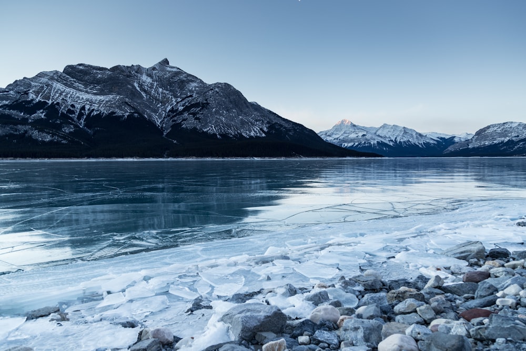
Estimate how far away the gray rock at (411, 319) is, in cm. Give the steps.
Edge pixels: (394, 320), (422, 318)
True span ~ 35.6 cm
Span in the image = sqrt((422 - 394)**2 + (320 - 318)**2) = 28 px
Focal length ~ 320 px
Distance = focal length * true span / span in the image = 320 * 35.6 / 28 = 406.9 cm
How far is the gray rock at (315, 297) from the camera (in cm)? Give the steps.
Edge pixels: (304, 299), (328, 293)
True span ~ 37.4 cm
Span in the image = sqrt((328 - 304)**2 + (299 - 293)**2) = 25 px
Distance = focal length * true span / span in the image = 320 * 37.4 / 25 = 478.7 cm
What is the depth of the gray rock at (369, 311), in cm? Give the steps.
Edge pixels: (355, 314), (380, 309)
True span ~ 34.5 cm
Span in the image = sqrt((380 - 355)**2 + (314 - 309)**2) = 25 px
Distance = focal length * true span / span in the image = 320 * 34.5 / 25 = 441.6 cm
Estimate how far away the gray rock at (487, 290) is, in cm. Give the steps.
Edge pixels: (476, 290), (497, 290)
True span ~ 33.1 cm
Span in the image = 497 - 476 = 21 px
Distance = focal length * true span / span in the image = 320 * 33.1 / 21 = 504.4 cm
